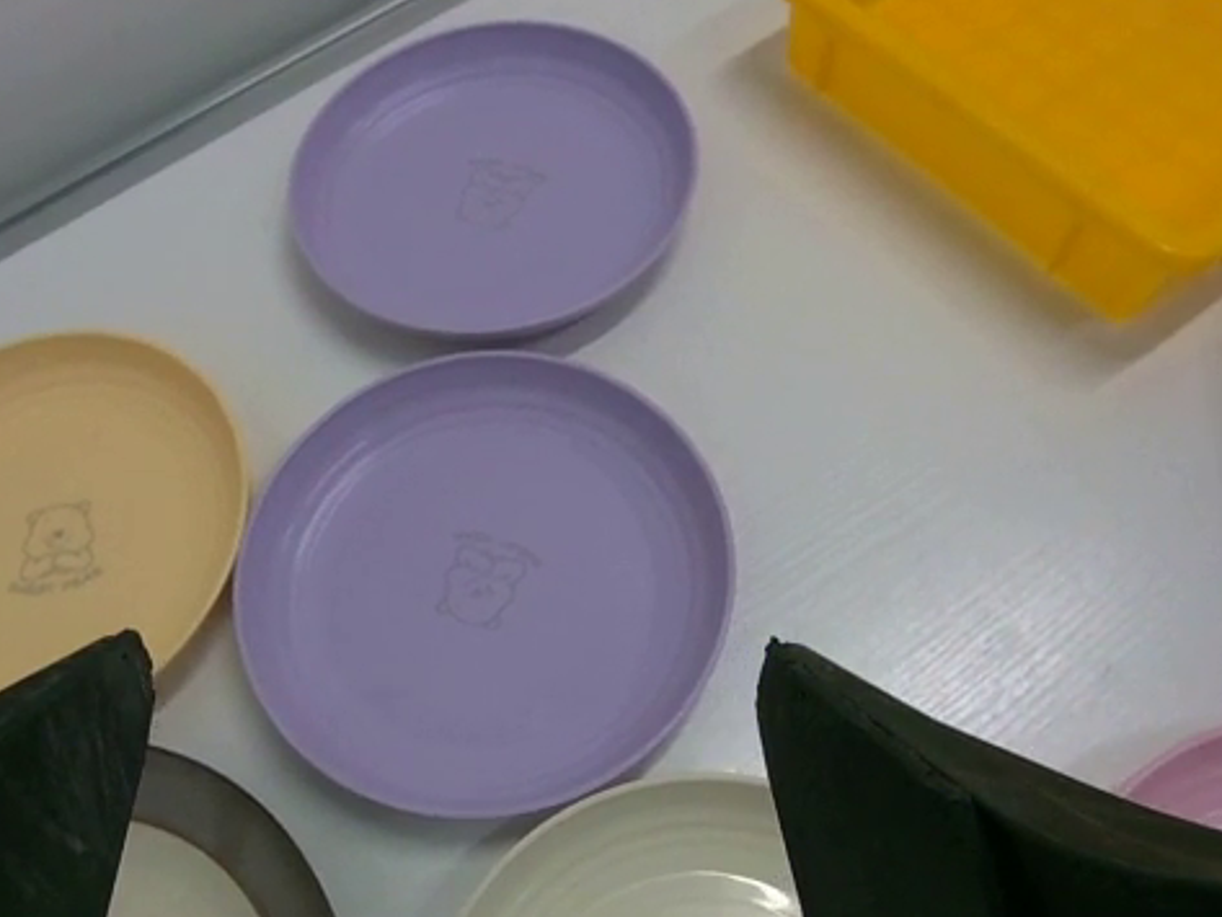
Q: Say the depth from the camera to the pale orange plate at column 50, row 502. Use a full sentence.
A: Seen from the camera, the pale orange plate at column 50, row 502 lies at a depth of 45.8cm.
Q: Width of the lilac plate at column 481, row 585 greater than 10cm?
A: yep
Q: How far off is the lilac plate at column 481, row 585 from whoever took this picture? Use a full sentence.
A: The distance between the lens and the lilac plate at column 481, row 585 is 42.1cm.
